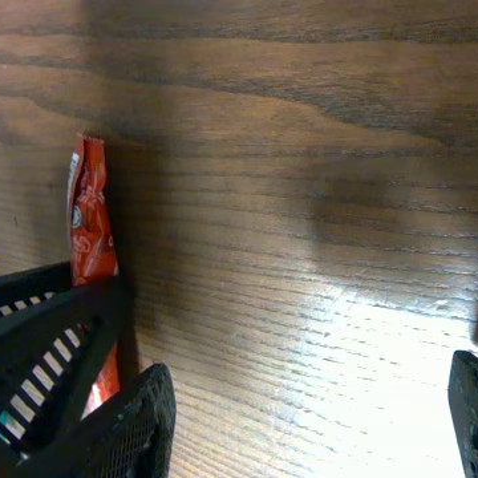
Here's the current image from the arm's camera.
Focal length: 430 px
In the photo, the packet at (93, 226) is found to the left of the gripper.
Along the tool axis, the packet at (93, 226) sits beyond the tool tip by 6.6cm.
